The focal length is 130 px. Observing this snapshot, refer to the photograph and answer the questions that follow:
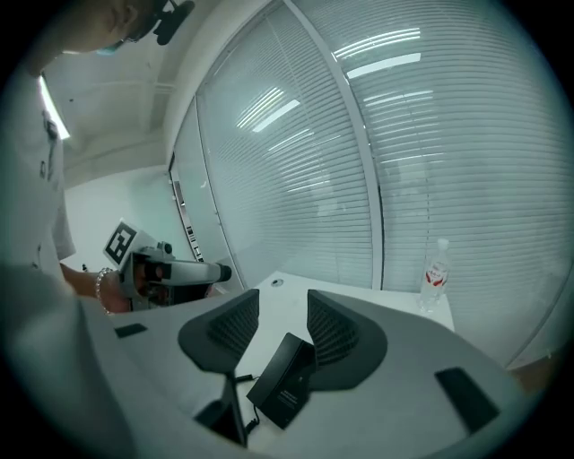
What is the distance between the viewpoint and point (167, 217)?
211.7 cm

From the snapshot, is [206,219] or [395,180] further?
[206,219]

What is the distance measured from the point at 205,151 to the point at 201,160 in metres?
0.125

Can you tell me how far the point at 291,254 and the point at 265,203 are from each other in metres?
0.306

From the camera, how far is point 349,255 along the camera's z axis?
53.8 cm

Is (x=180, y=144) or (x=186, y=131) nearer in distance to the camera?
(x=186, y=131)

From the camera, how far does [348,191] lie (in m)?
0.467

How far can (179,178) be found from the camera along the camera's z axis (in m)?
1.599

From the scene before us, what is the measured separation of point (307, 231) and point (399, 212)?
0.384 metres

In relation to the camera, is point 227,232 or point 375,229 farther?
point 227,232

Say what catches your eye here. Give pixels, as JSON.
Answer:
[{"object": "cord", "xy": [252, 422]}]

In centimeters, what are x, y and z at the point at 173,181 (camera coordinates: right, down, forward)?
(-227.0, -90.1, 215.8)

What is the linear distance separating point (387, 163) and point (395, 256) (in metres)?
0.331

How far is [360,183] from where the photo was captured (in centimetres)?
43.2

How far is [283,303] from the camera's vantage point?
1.718ft

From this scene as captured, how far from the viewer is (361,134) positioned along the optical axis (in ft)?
1.105

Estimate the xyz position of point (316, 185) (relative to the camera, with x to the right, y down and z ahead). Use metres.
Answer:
(0.117, -0.170, 0.534)

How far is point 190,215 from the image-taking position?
1.638 m
